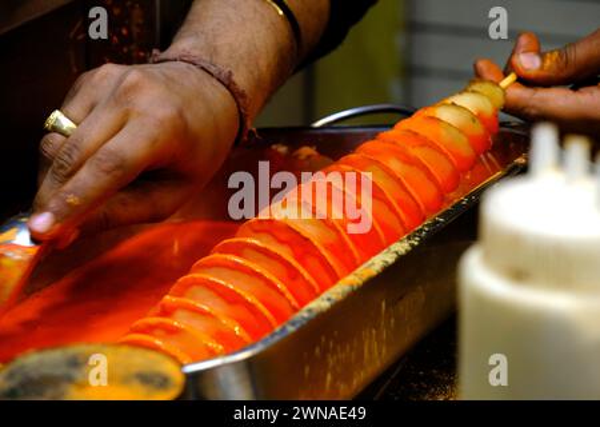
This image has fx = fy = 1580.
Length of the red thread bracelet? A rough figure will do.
Approx. 7 centimeters.
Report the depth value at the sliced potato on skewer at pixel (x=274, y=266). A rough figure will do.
Approx. 81 centimeters.
